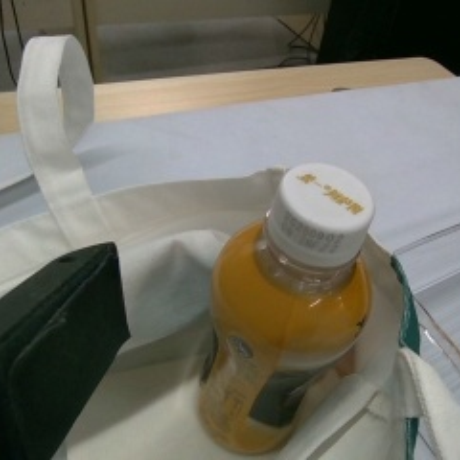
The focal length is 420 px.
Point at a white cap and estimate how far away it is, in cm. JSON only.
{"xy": [322, 207], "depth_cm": 11.7}
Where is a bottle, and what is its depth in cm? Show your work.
Position in the image: (292, 292)
Endpoints: (214, 301), (364, 317)
Size in the image = sqrt((364 - 214)^2 + (317 - 301)^2) = 151 px
Physical size: about 5.1 cm
Distance from the camera = focal length * physical size / size in the image = 420 * 5.1 / 151 = 14.2 cm
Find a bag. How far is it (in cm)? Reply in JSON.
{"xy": [169, 223], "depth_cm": 24.3}
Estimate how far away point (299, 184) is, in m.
0.122
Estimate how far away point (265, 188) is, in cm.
22.2
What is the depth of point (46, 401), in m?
0.065
